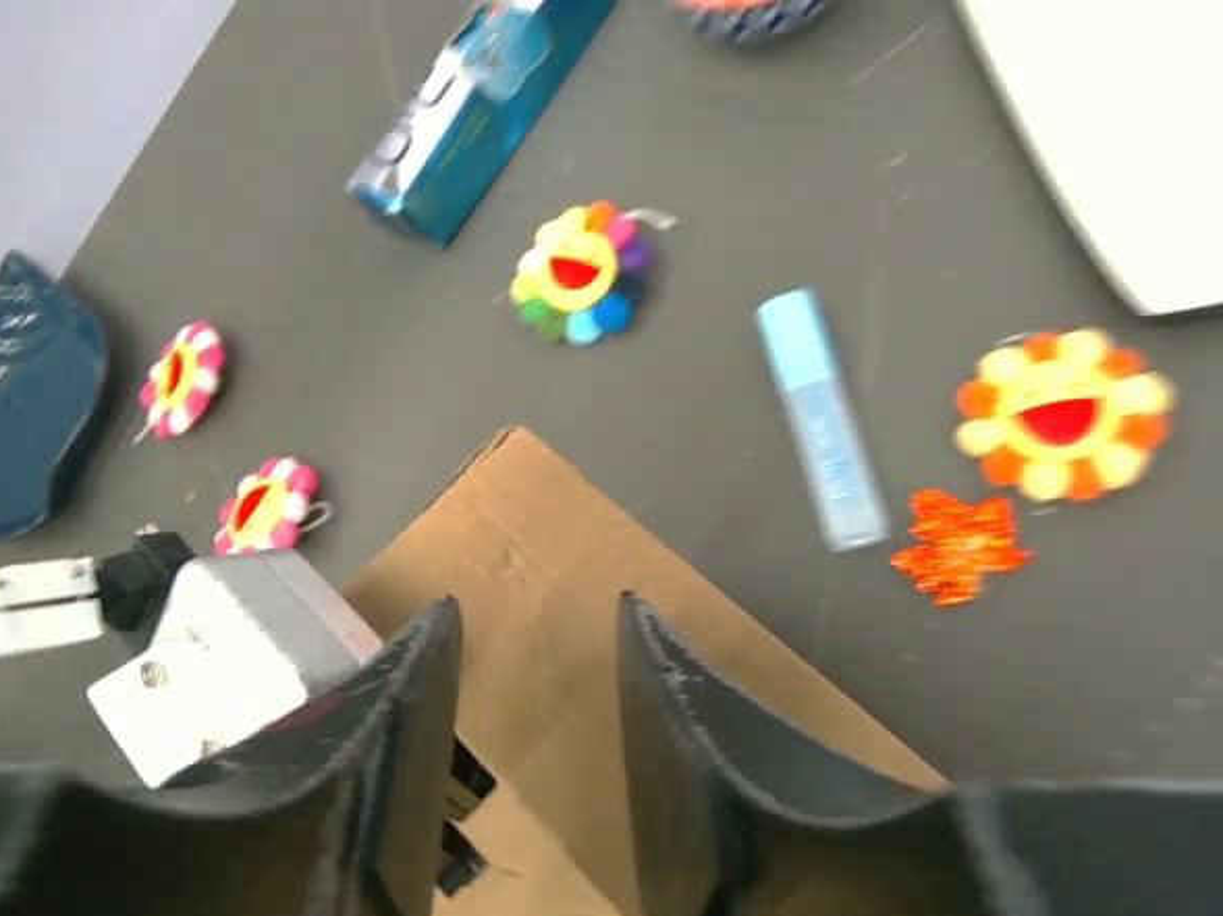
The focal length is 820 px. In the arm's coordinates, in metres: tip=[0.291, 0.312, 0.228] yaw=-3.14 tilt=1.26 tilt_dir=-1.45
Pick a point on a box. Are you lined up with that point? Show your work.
Box: pixel (501, 71)
Spot straight below the gripper: (579, 640)
Gap right in the picture ≈ -0.089 m
Gap up in the picture ≈ 0.344 m
Picture right, in the arm's axes = (cos(yaw), sin(yaw)) = (cos(-3.14), sin(-3.14)) = (-1.000, -0.002)
Picture up, in the arm's axes = (-sin(yaw), cos(yaw)) = (0.002, -1.000)
Move = gap right × picture right + gap up × picture up = -0.089 × (-1.000, -0.002) + 0.344 × (0.002, -1.000) = (0.090, -0.344) m
Goal = tip + move = (0.291, 0.312) + (0.090, -0.344) = (0.381, -0.032) m
Distance to move = √(0.090² + (-0.344)²) = 0.356 m
Lined up (within 0.02 m)? 0.356 ≥ 0.02, so no
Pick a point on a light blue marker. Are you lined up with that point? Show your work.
Light blue marker: pixel (796, 341)
Spot straight below the gripper: (579, 640)
Gap right in the picture ≈ 0.045 m
Gap up in the picture ≈ 0.159 m
Picture right, in the arm's axes = (cos(yaw), sin(yaw)) = (cos(-3.14), sin(-3.14)) = (-1.000, -0.002)
Picture up, in the arm's axes = (-sin(yaw), cos(yaw)) = (0.002, -1.000)
Move = gap right × picture right + gap up × picture up = 0.045 × (-1.000, -0.002) + 0.159 × (0.002, -1.000) = (-0.045, -0.159) m
Goal = tip + move = (0.291, 0.312) + (-0.045, -0.159) = (0.246, 0.153) m
Distance to move = √((-0.045)² + (-0.159)²) = 0.165 m
Lined up (within 0.02 m)? 0.165 ≥ 0.02, so no
